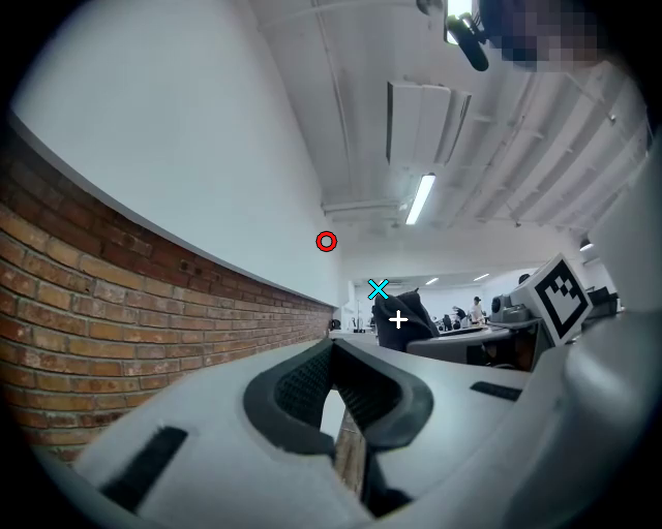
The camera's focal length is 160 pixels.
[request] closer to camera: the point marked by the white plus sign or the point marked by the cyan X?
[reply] The point marked by the white plus sign.
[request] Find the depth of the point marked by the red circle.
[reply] Approximately 8.1 ft.
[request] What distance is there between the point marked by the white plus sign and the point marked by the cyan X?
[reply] Approximately 15.0 ft.
